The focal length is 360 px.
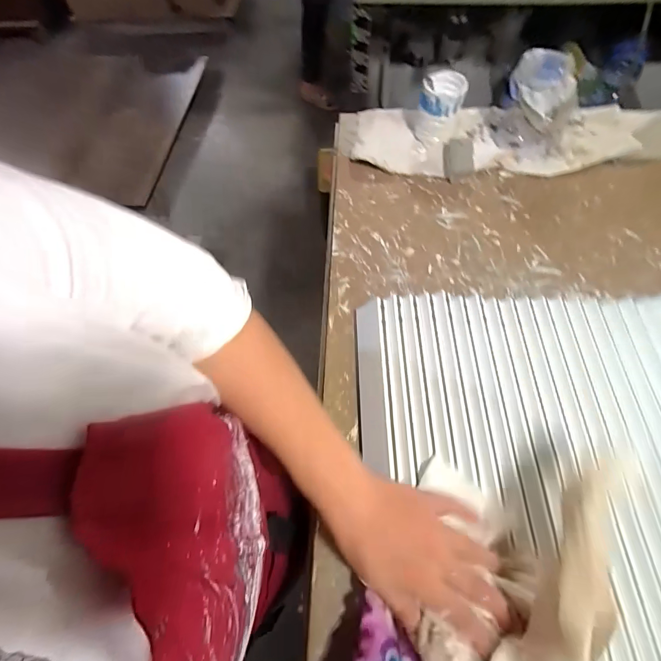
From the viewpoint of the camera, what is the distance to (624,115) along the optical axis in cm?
60.3

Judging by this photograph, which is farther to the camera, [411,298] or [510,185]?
[510,185]

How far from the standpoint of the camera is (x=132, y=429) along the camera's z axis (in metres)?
0.171

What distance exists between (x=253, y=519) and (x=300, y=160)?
2.106 m

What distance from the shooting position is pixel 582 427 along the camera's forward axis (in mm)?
368

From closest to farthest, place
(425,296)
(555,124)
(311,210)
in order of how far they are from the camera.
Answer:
(425,296), (555,124), (311,210)

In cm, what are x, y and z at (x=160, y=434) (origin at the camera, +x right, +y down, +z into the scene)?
(-8.7, 5.3, 18.6)

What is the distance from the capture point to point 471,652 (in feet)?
0.865

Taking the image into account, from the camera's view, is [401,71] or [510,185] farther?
[401,71]

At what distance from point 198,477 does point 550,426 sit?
33.8 centimetres

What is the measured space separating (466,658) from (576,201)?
22.70 inches

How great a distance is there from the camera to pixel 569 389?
0.388 meters

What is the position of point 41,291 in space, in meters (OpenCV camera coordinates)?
(-0.125, -0.017, 0.154)

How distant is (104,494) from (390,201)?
1.695 ft

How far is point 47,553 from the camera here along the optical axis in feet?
0.454

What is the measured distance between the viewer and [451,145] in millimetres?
570

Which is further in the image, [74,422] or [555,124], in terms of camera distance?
[555,124]

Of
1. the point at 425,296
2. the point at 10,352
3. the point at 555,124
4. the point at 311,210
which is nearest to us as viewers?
the point at 10,352

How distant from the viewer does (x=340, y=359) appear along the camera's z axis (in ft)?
1.448

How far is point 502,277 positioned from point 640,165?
31.6cm

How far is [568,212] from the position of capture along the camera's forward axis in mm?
527

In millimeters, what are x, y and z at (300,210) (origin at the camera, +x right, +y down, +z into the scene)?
(-148, -587, 1722)

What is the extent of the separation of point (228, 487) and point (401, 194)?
0.482m
